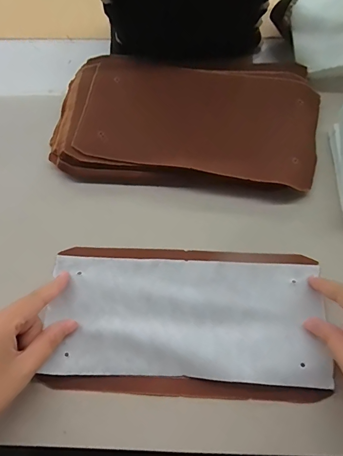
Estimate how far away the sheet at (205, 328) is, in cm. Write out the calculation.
Edge pixels: (51, 304), (324, 317)
True size ≈ 24.8 cm
Apparent size = √((324 - 51)² + (317 - 304)²) = 273 px
Focal length ≈ 360 px
Distance from the camera = focal length · true size / apparent size = 360 · 24.8 / 273 = 32.7 cm
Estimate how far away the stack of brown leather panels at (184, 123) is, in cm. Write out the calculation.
Edge pixels: (59, 116), (317, 128)
True size ≈ 28.4 cm
Apparent size = √((317 - 59)² + (128 - 116)²) = 258 px
Distance from the camera = focal length · true size / apparent size = 360 · 28.4 / 258 = 39.6 cm
